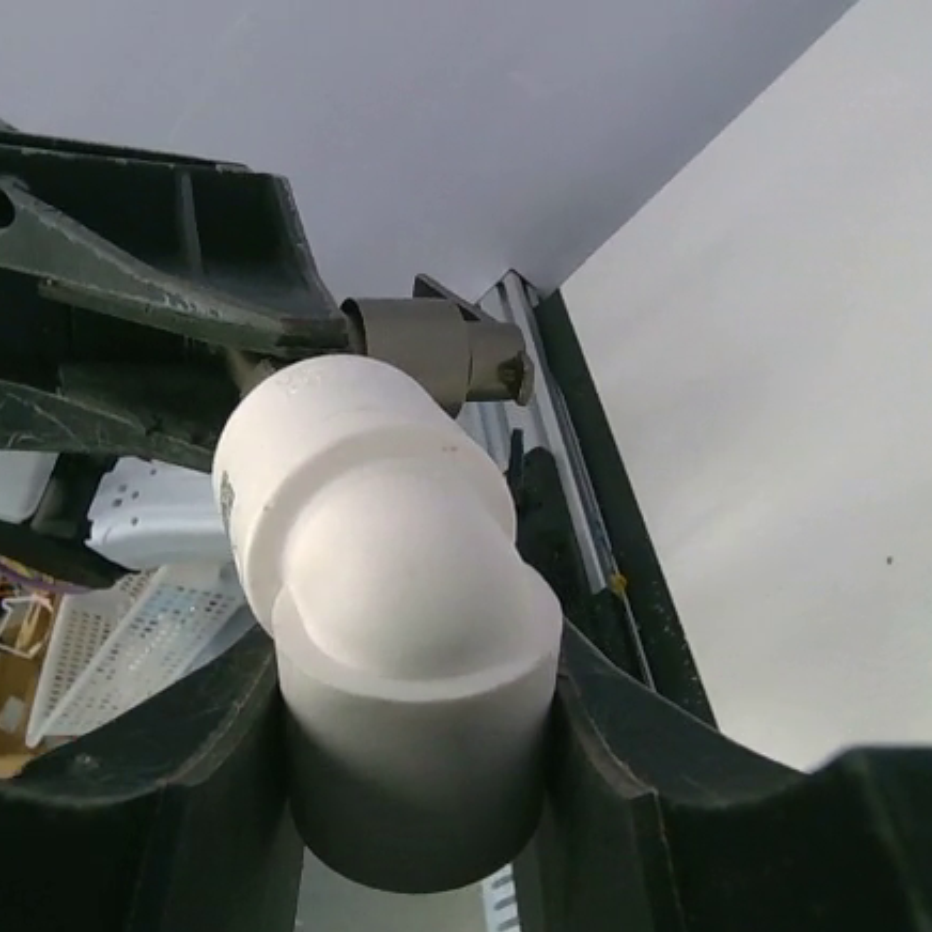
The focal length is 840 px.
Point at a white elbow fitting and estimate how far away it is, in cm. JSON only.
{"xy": [411, 620], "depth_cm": 8.7}
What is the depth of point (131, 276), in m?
0.16
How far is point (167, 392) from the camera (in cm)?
18.0
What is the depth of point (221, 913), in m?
0.08
